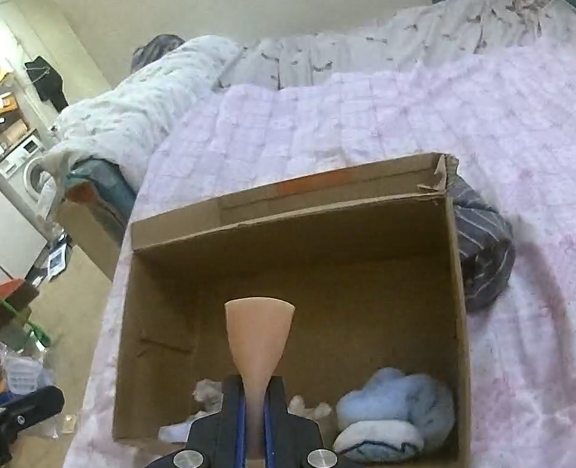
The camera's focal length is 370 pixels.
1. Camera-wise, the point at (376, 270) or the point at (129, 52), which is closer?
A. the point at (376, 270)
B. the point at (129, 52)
A.
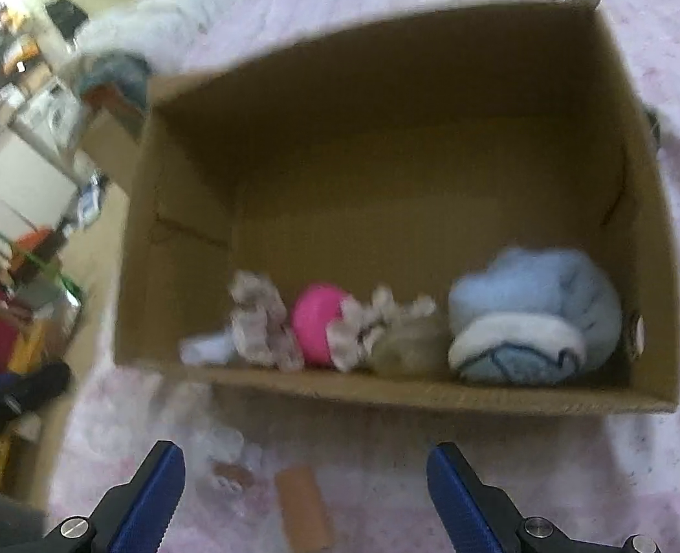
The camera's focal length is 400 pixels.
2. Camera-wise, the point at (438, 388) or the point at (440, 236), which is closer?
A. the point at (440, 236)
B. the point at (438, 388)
B.
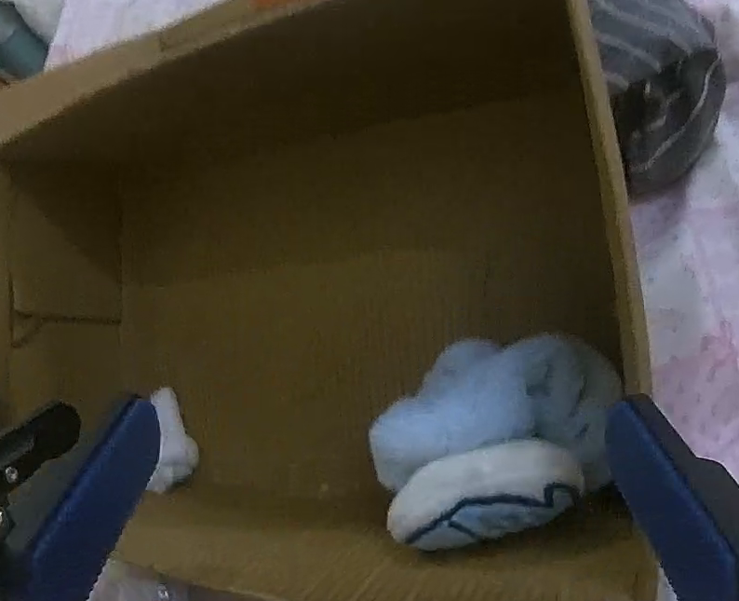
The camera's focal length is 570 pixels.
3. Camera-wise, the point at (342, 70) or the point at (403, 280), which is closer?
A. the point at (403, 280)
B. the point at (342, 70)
B.
